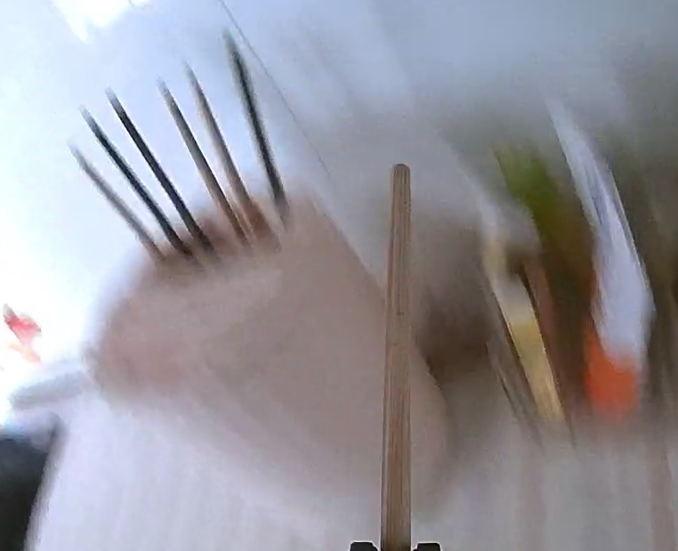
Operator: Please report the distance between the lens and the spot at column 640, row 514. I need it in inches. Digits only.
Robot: 10.9
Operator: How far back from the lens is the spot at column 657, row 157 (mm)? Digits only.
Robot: 330
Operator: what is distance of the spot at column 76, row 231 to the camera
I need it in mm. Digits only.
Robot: 490
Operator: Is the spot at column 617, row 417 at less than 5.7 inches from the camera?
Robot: no
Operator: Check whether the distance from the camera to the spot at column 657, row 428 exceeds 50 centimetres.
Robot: no
